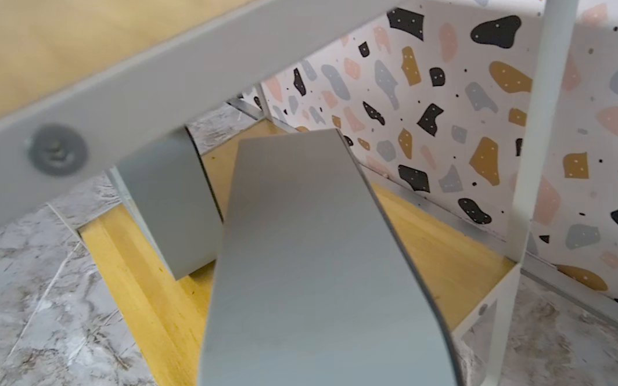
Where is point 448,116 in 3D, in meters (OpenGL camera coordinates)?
(0.163, 0.079, -0.451)

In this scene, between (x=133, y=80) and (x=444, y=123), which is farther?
(x=444, y=123)

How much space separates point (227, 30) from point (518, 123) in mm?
385

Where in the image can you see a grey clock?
(325, 327)

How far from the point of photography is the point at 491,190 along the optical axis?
1.465ft

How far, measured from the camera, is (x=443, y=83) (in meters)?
0.438

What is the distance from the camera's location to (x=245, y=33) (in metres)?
0.075

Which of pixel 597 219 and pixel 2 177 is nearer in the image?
pixel 2 177

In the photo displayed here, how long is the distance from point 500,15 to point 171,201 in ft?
1.038

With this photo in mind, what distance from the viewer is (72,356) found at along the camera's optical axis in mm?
462

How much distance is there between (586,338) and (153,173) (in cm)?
38.4

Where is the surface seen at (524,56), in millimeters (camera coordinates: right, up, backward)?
(195, 112, -351)

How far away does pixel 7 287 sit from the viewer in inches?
23.07

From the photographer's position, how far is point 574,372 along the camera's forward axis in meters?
0.309

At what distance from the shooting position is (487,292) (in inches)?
8.29

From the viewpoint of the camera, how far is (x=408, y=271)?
7.5cm

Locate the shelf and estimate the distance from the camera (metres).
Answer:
[157, 68], 0.068 metres

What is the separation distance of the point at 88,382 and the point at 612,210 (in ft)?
1.840

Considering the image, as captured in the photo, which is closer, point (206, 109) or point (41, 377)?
point (206, 109)
